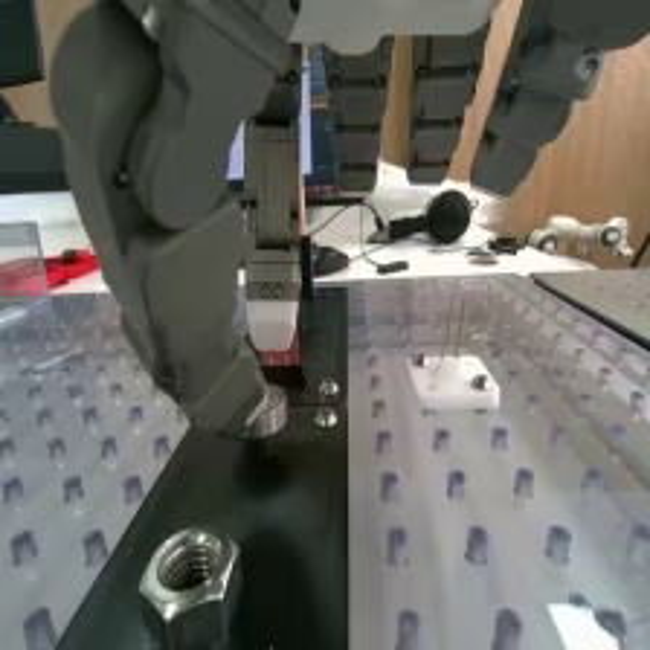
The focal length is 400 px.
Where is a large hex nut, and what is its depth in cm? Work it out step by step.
Pixel: (187, 599)
Opposite edges: (140, 589), (239, 589)
Size in pixels = 239 - 140 = 99 px
Physical size ≈ 2.0 cm
Distance = focal length · physical size / size in pixels = 400 · 2.0 / 99 = 8.1 cm
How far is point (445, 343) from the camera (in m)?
0.257
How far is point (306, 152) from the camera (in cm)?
100.0
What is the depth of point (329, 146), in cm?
98.7
